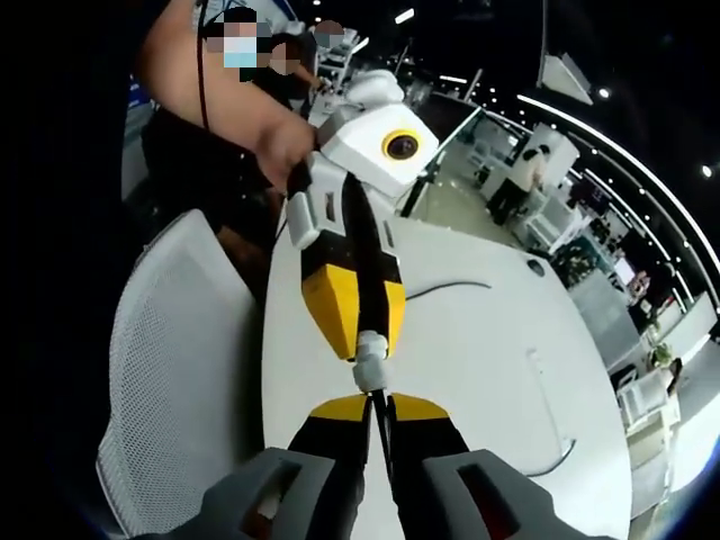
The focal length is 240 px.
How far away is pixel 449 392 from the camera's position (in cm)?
35.1

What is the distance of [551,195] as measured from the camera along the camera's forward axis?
1.992 metres

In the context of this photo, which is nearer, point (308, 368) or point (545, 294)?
point (308, 368)

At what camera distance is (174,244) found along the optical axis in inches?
8.01

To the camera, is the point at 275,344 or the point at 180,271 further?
the point at 275,344

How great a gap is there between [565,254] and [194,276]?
308.9 cm

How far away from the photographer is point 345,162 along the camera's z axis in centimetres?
15.0

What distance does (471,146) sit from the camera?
3992 mm

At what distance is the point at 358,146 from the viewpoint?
13.9 cm

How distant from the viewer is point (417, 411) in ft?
0.274

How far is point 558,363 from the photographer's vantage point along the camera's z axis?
0.492 m

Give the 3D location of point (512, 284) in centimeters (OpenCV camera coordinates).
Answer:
(44.8, 1.5, 65.9)

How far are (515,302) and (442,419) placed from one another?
0.660m

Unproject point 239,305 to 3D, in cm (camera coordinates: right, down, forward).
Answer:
(-20.8, 4.1, 33.5)

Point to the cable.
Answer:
(383,425)

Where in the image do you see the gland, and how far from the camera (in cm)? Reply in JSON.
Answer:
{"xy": [371, 367], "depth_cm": 11.3}

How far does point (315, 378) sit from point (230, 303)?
17.3cm

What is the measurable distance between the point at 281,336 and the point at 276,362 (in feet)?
0.139

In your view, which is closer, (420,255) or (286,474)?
(286,474)
